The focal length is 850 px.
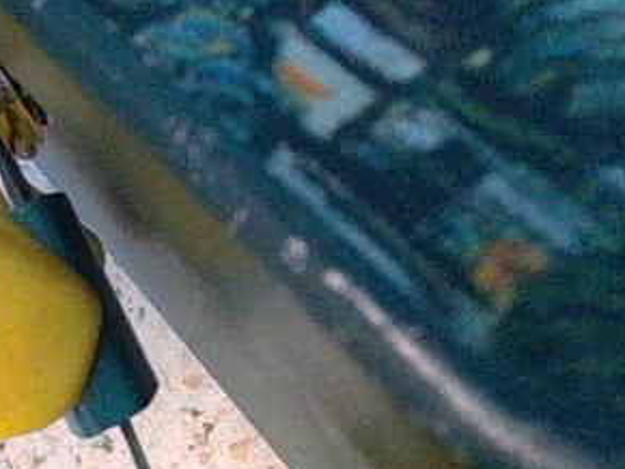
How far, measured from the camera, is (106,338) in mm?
84

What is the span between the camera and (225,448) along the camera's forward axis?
14.6 cm

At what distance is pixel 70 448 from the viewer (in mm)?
157

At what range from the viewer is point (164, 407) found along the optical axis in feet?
0.50

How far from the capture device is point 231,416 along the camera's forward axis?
0.15 metres

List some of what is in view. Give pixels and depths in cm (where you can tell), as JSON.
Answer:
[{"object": "starry-night tin", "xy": [466, 80]}, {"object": "small teal padlock", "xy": [95, 377], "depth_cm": 8.3}]

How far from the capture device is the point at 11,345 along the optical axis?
74 mm

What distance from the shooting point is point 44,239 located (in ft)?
0.27
